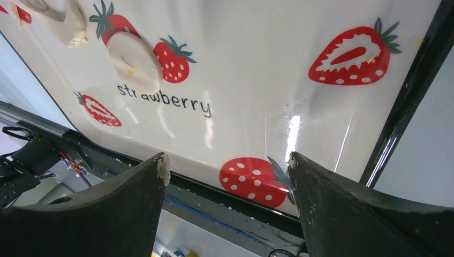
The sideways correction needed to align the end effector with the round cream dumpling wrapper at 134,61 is 0.076m to the left.
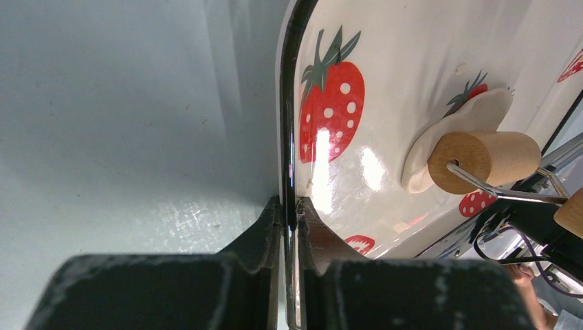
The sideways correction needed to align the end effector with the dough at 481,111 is 0.135m to the right.
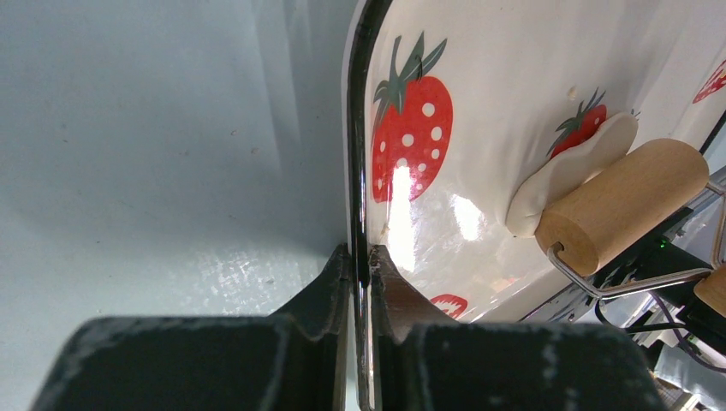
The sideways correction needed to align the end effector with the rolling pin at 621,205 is 0.133m to the right.
